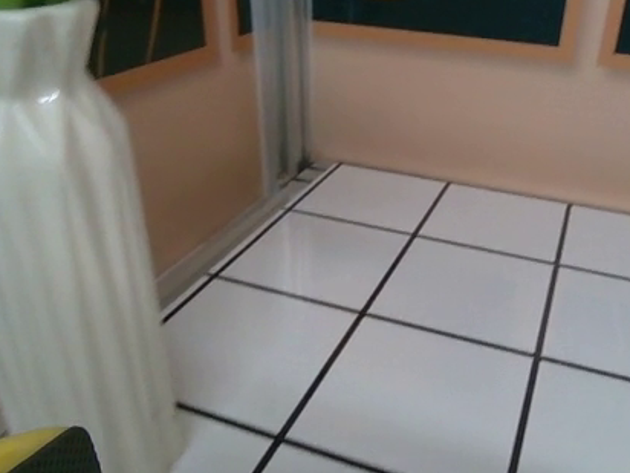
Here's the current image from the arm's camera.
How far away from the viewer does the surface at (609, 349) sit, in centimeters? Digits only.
31.1
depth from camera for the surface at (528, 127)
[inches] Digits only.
19.4
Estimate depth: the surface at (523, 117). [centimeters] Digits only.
49.1
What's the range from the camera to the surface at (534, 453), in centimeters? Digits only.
25.4
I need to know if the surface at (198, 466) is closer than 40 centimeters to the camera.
yes
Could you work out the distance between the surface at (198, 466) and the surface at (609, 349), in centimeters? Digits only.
21.7
